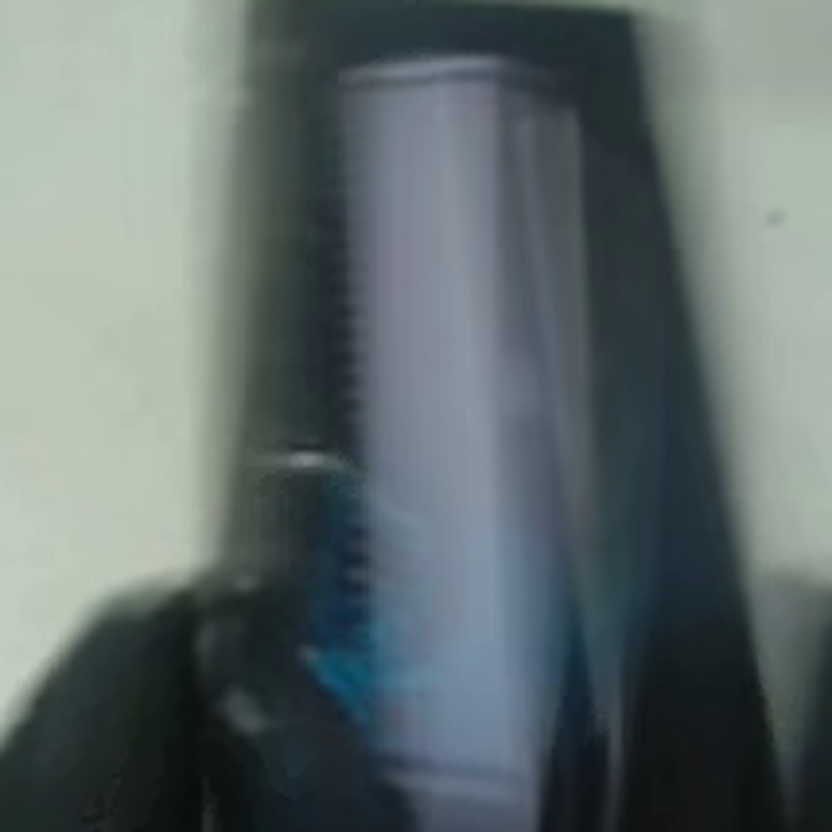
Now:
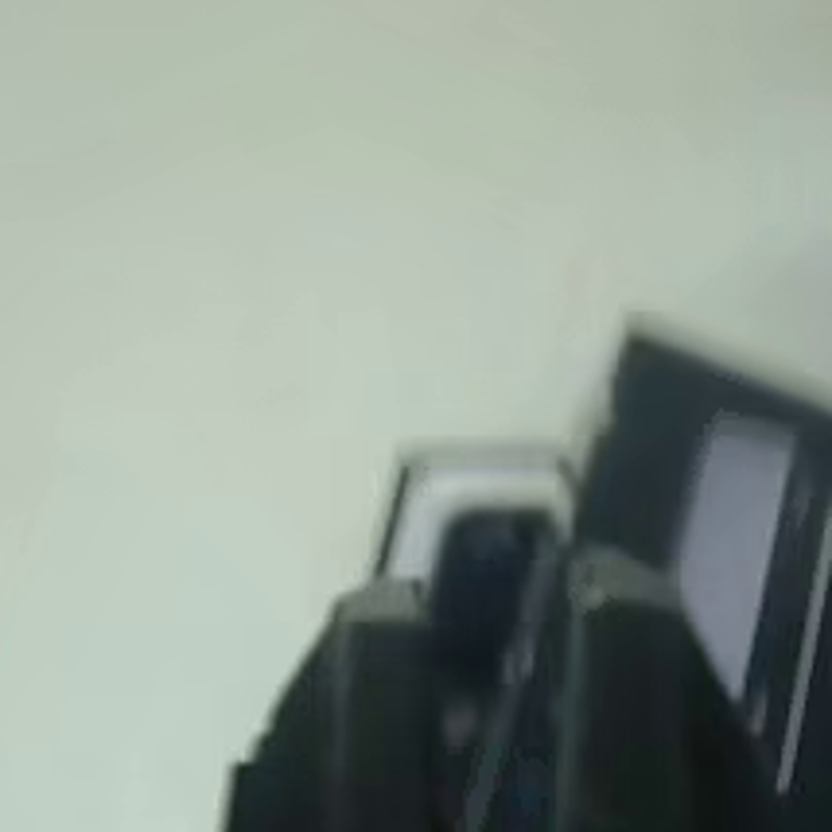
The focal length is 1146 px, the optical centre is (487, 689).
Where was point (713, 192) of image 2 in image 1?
out of view
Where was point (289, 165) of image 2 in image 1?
out of view
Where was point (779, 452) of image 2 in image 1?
moved
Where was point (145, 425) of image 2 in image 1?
out of view
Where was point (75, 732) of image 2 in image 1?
out of view
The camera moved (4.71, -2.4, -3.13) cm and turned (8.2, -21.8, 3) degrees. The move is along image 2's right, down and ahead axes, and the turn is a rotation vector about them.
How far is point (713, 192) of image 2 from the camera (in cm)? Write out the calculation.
Match in image 1: out of view, so can't triangulate
Depth ≈ 25.6 cm
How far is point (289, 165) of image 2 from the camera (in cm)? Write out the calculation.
Match in image 1: out of view, so can't triangulate
Depth ≈ 29.3 cm
